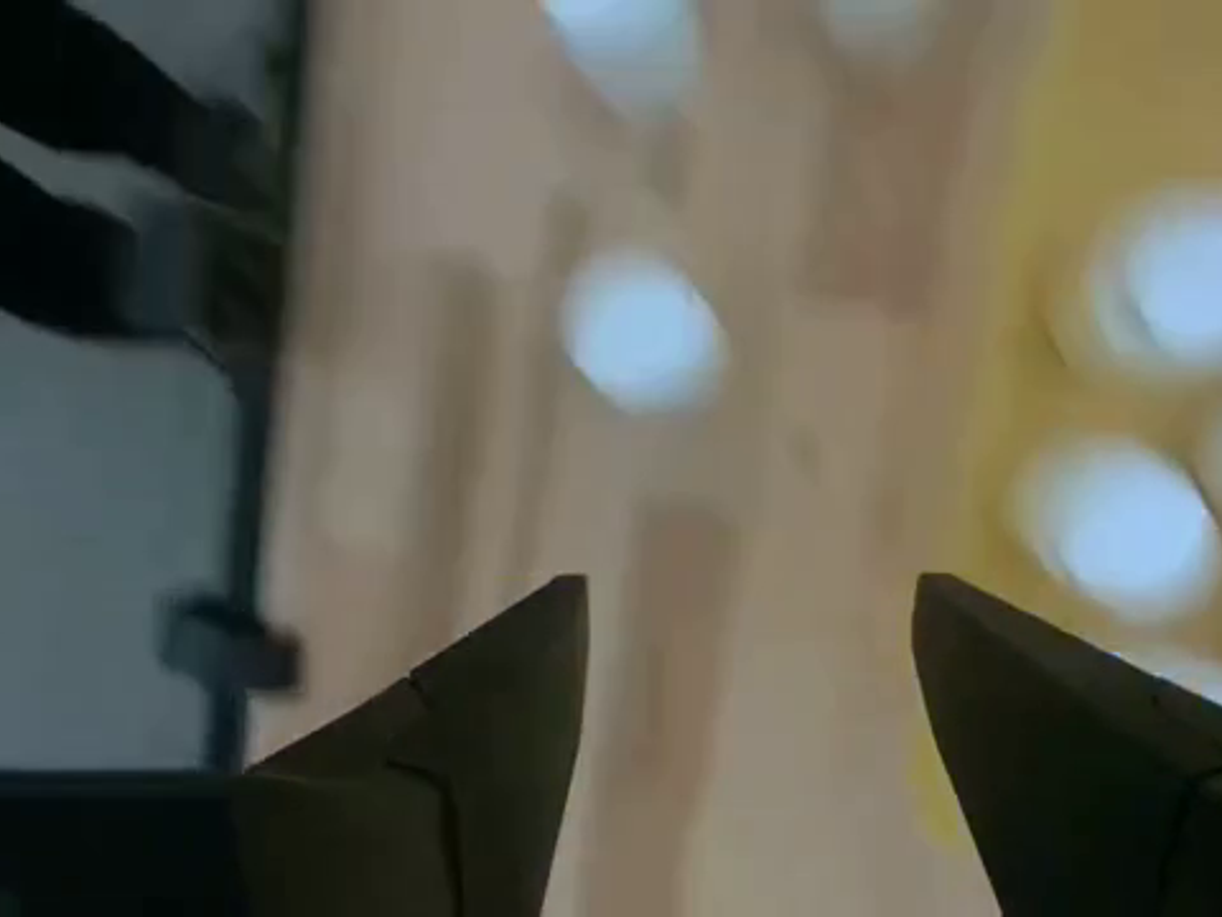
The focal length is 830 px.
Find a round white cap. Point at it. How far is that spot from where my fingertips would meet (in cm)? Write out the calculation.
Where the fingertips would meet: at (757, 606), depth ≈ 10.9 cm
Round white cap: at (647, 347), depth ≈ 21.9 cm
Forward = object depth − fingertip depth = 21.9 − 10.9 = 11.0 cm
Right of the fingertips ≈ -1.8 cm
Down from the fingertips ≈ -4.9 cm
Total distance = √(forward² + right² + down²) = √(11.0² + (-1.8)² + (-4.9)²) = 12.2 cm
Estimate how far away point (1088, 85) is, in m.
0.259
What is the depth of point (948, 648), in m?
0.095
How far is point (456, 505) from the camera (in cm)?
30.6
